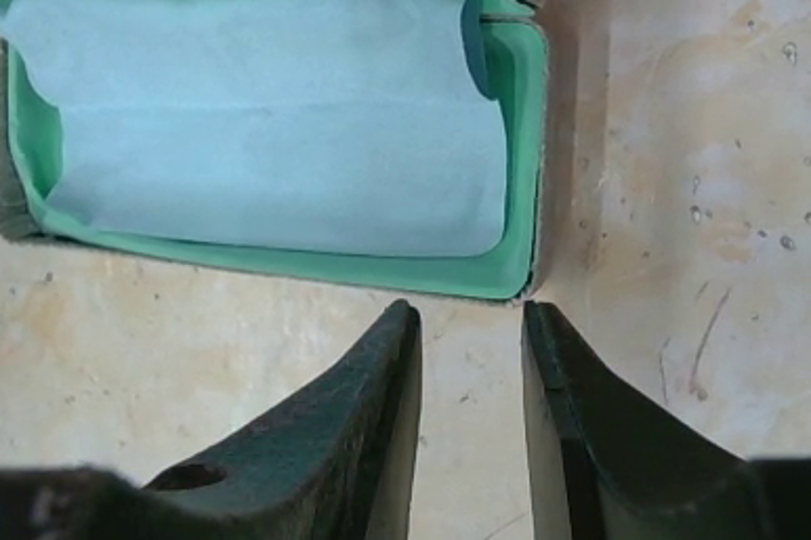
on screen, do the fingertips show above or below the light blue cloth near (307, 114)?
Below.
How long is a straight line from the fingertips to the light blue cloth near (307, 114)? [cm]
~9.0 centimetres.
